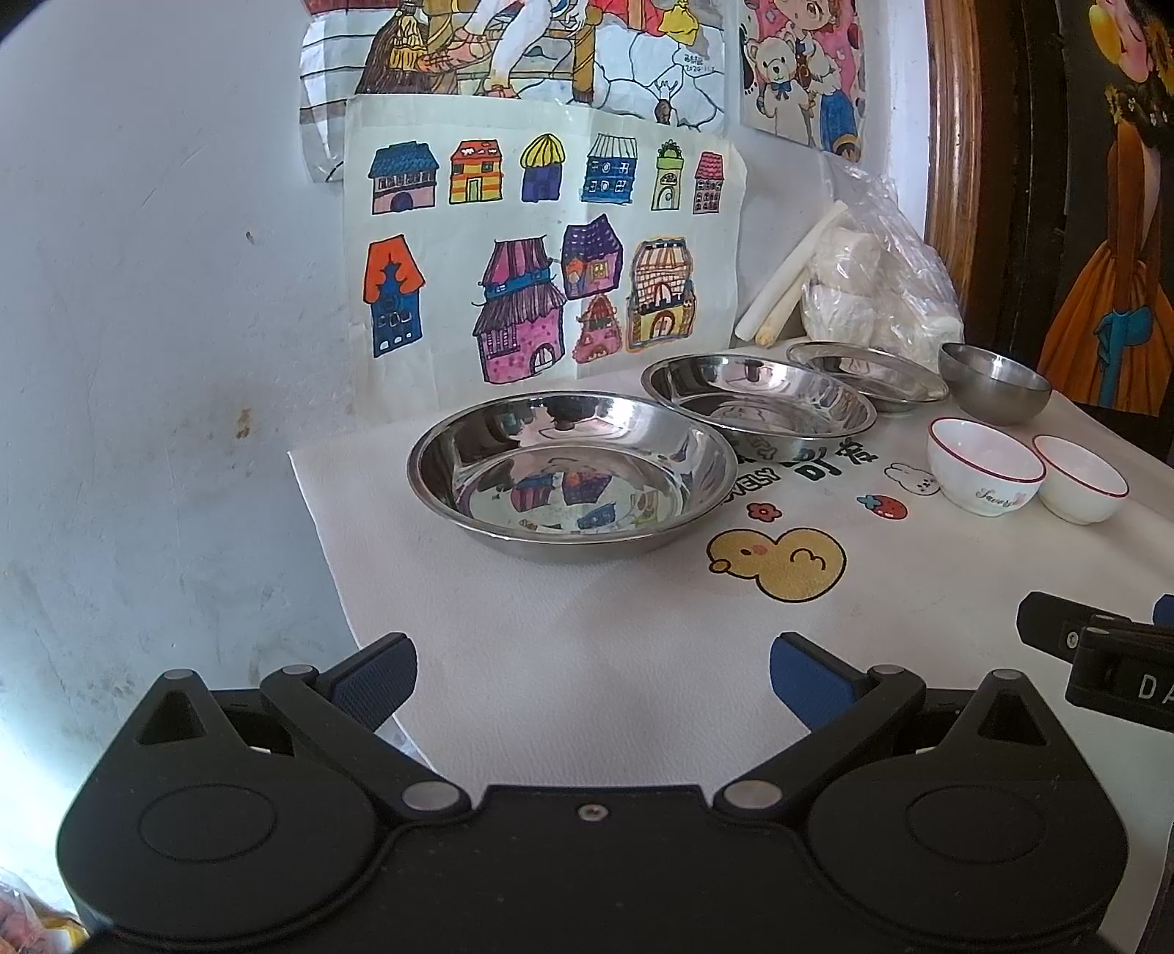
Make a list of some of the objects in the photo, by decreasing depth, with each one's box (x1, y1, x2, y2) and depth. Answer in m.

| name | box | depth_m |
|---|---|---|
| colorful house drawing | [628, 237, 696, 350] | 0.481 |
| deep stainless steel bowl | [787, 342, 949, 415] | 0.476 |
| colorful house drawing | [572, 295, 622, 364] | 0.456 |
| colorful house drawing | [693, 151, 724, 214] | 0.442 |
| colorful house drawing | [561, 214, 623, 299] | 0.415 |
| colorful house drawing | [652, 140, 684, 211] | 0.412 |
| colorful house drawing | [473, 237, 566, 384] | 0.410 |
| deep stainless steel bowl | [939, 343, 1052, 426] | 0.384 |
| colorful house drawing | [581, 133, 637, 204] | 0.383 |
| deep stainless steel bowl | [642, 353, 877, 462] | 0.383 |
| colorful cartoon poster | [344, 95, 745, 423] | 0.367 |
| colorful house drawing | [520, 133, 565, 203] | 0.352 |
| colorful house drawing | [364, 235, 425, 358] | 0.336 |
| colorful house drawing | [449, 139, 503, 204] | 0.330 |
| deep stainless steel bowl | [407, 391, 737, 563] | 0.308 |
| colorful house drawing | [369, 141, 439, 215] | 0.301 |
| white bowl with red rim | [927, 418, 1046, 517] | 0.260 |

